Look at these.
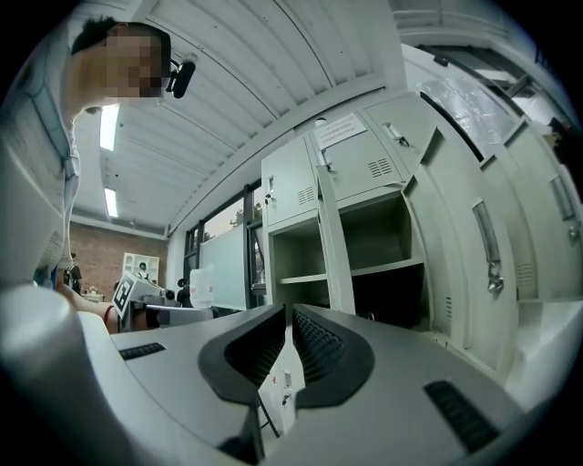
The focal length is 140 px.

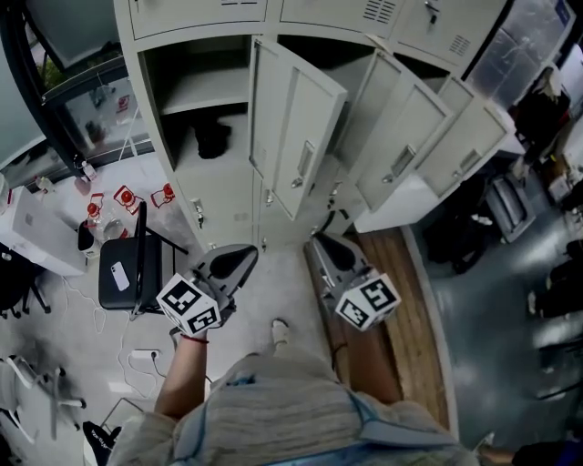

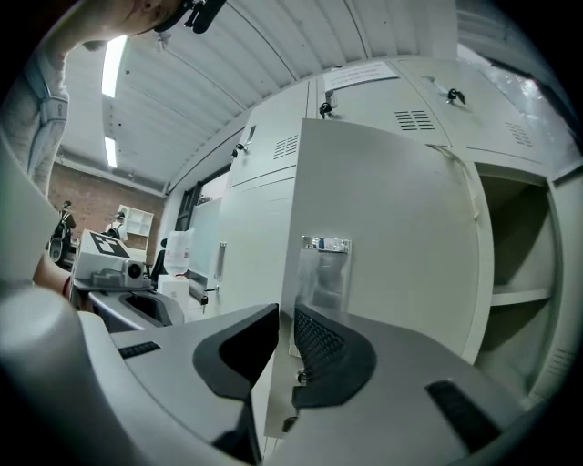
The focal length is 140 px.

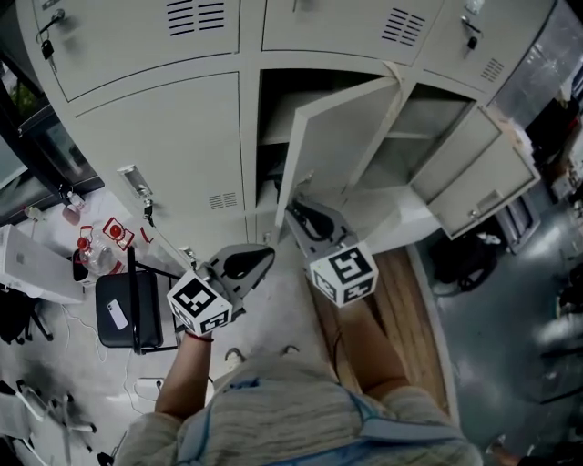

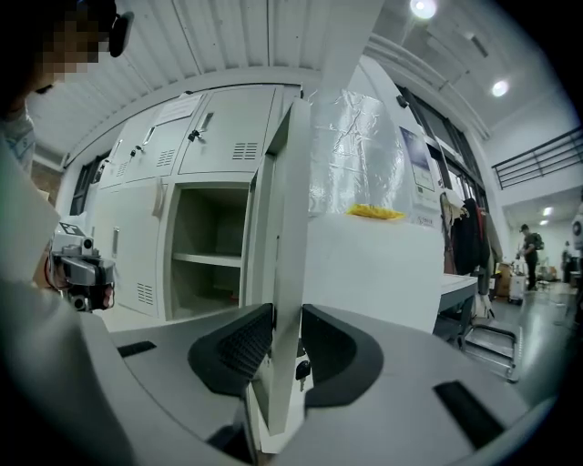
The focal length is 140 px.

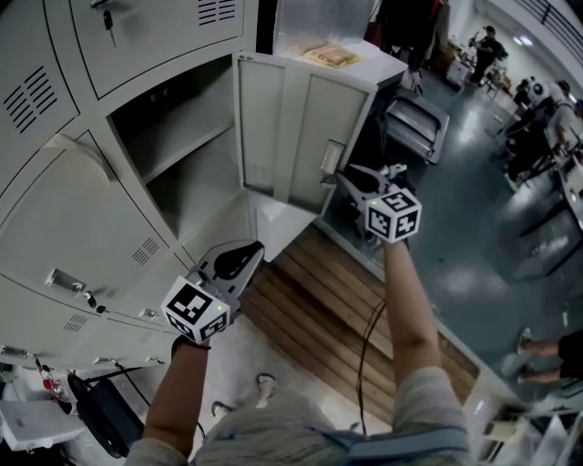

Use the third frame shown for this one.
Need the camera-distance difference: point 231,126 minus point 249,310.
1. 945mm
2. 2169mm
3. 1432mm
3
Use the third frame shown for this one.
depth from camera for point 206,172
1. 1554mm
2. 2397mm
2
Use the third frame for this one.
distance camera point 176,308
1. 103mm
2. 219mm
1
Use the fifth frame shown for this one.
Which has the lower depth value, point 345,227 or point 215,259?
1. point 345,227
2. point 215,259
1
